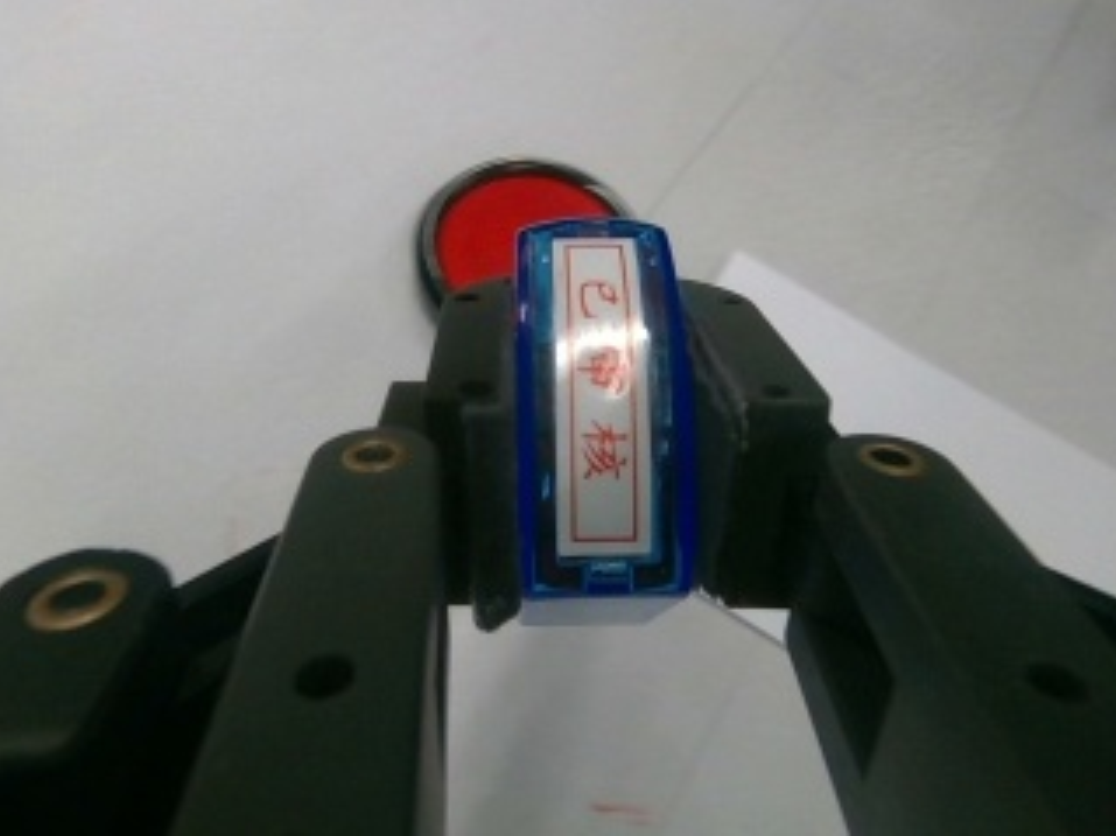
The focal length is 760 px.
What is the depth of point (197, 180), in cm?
23.0
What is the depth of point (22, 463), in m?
0.188
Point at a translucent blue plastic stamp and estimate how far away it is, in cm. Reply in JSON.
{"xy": [603, 348], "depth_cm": 10.0}
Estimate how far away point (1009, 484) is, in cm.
22.3
